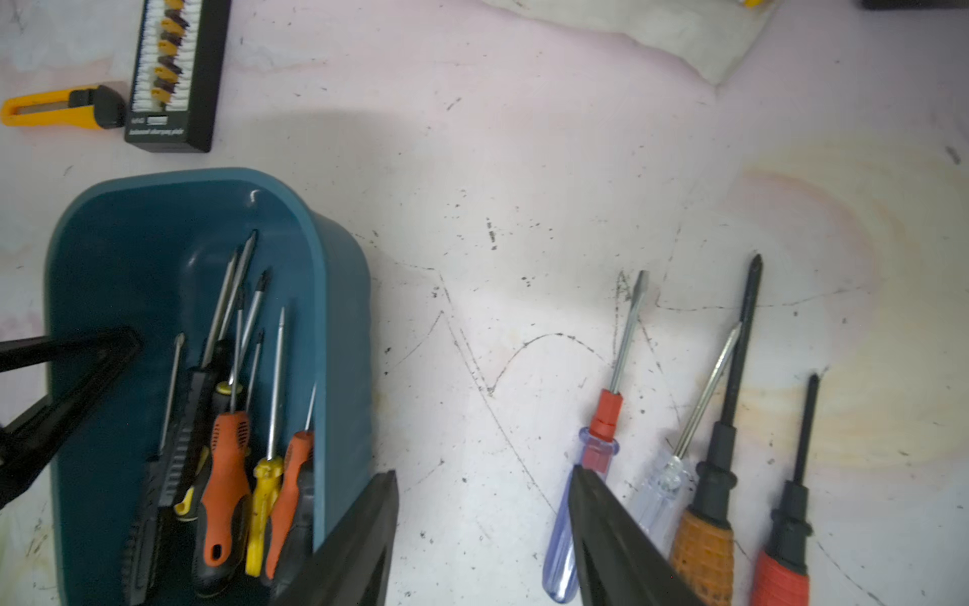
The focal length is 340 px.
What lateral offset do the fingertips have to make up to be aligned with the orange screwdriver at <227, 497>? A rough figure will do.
About 0.15 m to the left.
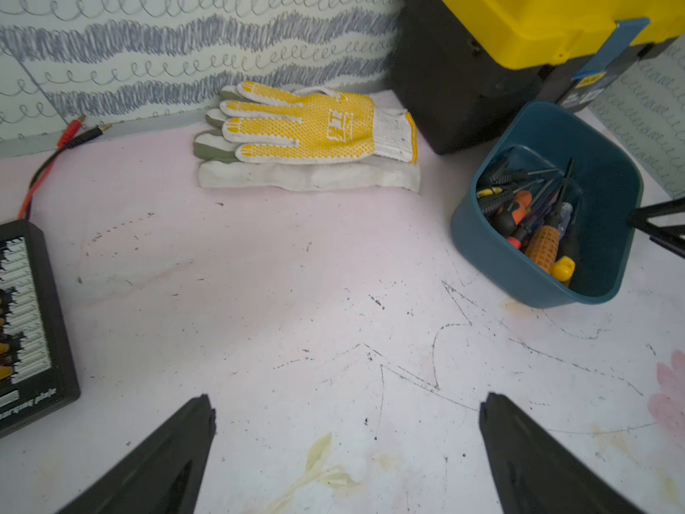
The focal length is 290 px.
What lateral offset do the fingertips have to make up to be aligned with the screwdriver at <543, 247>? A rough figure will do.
About 0.23 m to the right.
